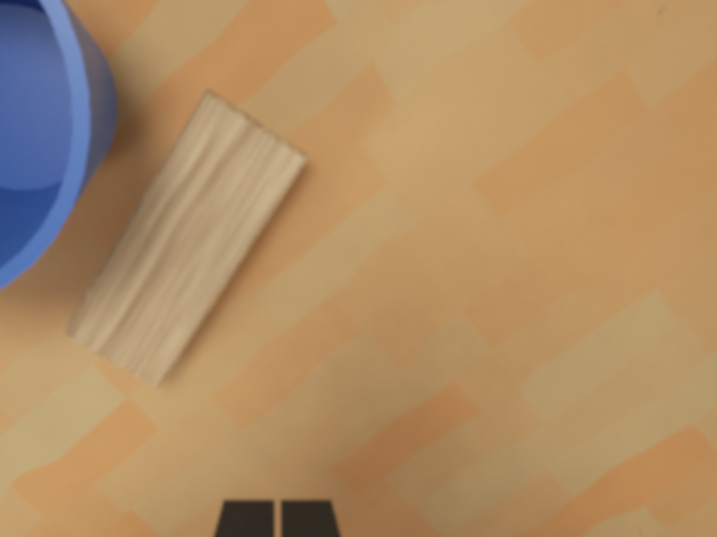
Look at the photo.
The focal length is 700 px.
In this photo, of the block near (184, 239) and the spot at (324, 481), the more distant one is the spot at (324, 481).
In this photo, of the spot at (271, 69) and the spot at (594, 477), the more distant one is the spot at (594, 477).
From the viewpoint of this photo, the spot at (372, 360) is 22 centimeters away.
